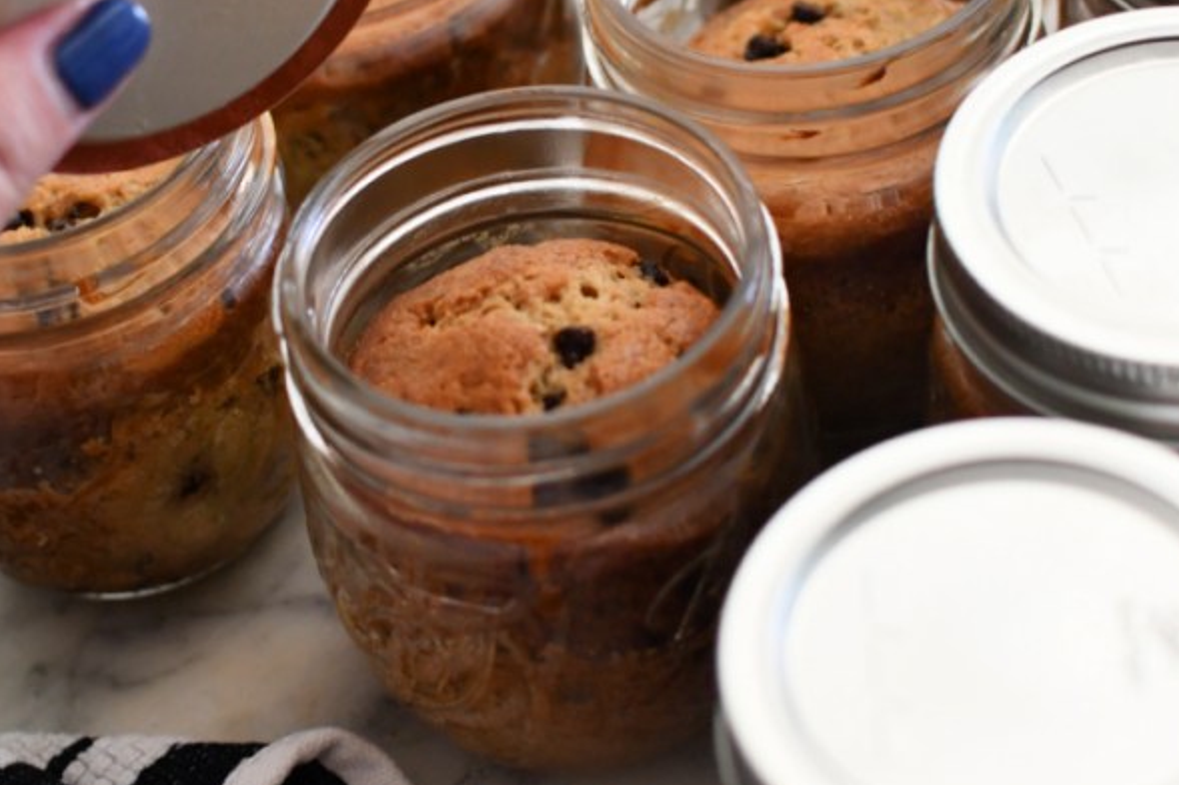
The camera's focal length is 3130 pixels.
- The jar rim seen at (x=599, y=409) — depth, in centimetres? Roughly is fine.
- 40 cm
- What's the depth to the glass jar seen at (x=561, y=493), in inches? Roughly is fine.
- 16 in
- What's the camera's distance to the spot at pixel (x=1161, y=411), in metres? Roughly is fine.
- 0.40 m
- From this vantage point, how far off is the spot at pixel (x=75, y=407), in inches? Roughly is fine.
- 18 in
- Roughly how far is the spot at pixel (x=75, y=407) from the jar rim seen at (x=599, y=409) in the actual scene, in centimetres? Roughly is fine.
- 10 cm
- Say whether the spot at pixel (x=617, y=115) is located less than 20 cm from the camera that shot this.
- no
